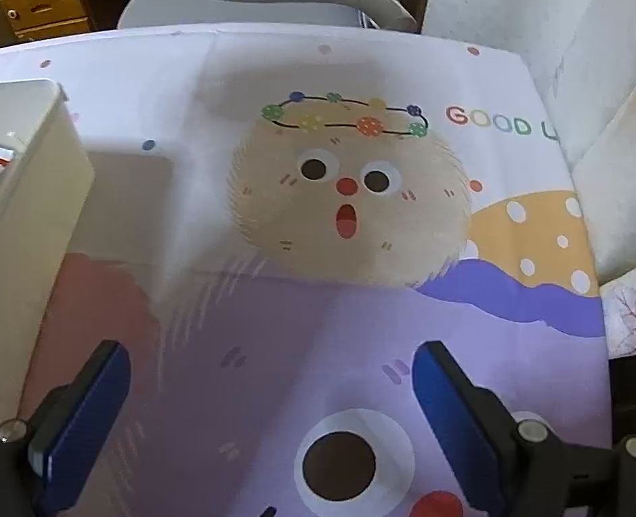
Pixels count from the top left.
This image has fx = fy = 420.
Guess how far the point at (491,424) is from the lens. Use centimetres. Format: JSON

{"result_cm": 8.4}

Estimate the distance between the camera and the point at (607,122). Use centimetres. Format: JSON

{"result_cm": 24.4}

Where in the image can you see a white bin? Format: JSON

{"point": [12, 253]}

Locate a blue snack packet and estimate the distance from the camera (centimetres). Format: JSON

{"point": null, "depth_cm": null}

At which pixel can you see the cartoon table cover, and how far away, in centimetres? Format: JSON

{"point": [337, 240], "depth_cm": 26.2}

